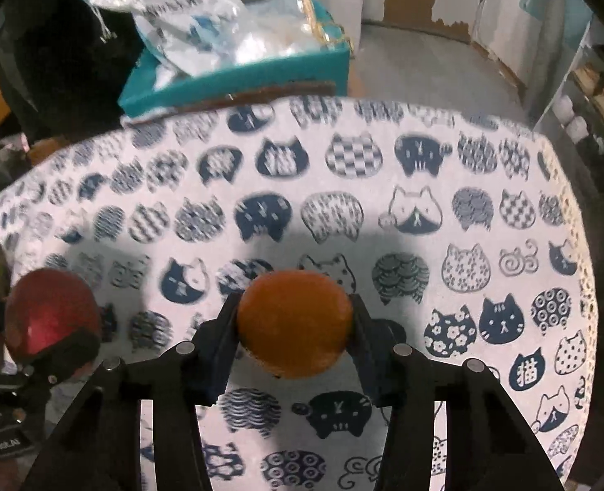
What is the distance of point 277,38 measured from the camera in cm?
28.5

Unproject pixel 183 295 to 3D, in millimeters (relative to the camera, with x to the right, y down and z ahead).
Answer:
(-83, 36, 166)

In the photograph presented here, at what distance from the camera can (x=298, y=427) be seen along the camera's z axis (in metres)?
0.132

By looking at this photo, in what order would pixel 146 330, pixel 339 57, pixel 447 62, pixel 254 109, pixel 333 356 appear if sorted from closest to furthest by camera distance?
pixel 333 356, pixel 146 330, pixel 254 109, pixel 339 57, pixel 447 62

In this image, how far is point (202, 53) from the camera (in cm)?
30.4

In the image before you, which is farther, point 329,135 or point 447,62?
point 447,62

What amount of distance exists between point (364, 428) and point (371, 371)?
0.095m

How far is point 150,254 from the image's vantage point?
0.578ft

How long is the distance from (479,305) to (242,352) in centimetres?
16.5

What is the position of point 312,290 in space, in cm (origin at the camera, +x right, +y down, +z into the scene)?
(0.4, 1.6, 9.2)

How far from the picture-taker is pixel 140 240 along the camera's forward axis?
0.590ft

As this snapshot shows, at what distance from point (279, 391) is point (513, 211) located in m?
0.224

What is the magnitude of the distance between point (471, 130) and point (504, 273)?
0.119 metres

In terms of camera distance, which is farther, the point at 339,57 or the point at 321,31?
the point at 339,57

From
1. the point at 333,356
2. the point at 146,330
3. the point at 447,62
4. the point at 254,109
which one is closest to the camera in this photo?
the point at 333,356

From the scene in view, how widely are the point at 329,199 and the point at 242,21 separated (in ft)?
1.068

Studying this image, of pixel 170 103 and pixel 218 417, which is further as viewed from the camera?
pixel 170 103

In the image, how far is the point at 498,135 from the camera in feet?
0.535

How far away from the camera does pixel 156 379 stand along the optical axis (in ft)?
0.194

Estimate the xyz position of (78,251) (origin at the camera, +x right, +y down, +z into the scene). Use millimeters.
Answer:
(-209, 8, 174)

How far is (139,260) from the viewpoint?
0.574 feet

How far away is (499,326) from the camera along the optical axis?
0.136 meters

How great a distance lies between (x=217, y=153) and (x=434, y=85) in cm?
98.4
